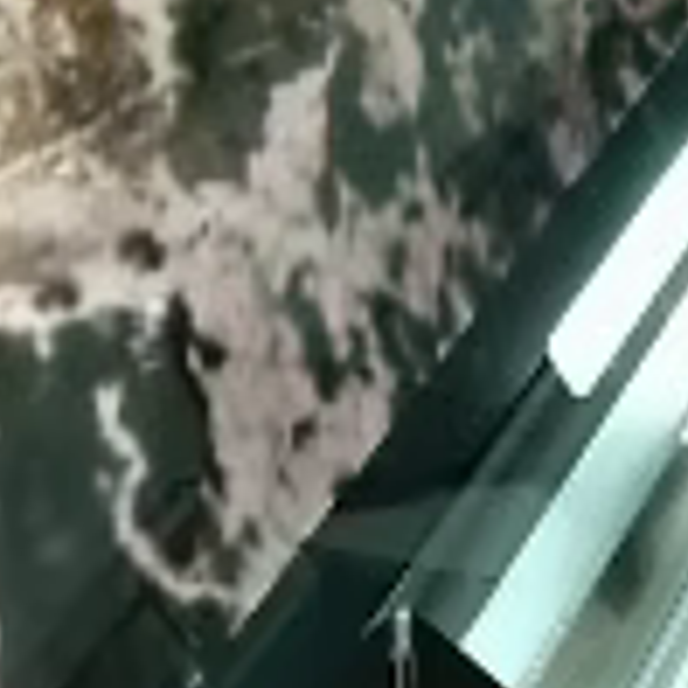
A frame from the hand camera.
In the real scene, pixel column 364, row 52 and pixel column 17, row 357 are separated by 7.1 inches, point to point.
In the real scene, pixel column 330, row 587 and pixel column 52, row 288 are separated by 6.1 inches, point to point.
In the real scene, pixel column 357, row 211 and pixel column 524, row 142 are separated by 4.1 inches, point to point.
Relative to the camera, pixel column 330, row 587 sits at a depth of 22.5 inches.
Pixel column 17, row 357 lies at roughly 18.6 inches from the camera.
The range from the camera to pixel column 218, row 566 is 20.9 inches.
